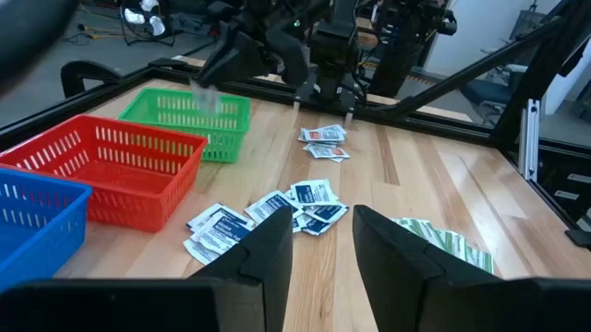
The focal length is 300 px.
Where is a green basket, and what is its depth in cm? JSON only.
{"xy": [162, 107], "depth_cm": 44.6}
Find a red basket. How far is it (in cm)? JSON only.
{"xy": [136, 160], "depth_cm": 35.8}
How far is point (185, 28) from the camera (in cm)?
407.9
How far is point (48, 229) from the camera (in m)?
0.205
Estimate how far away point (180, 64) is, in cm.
67.7
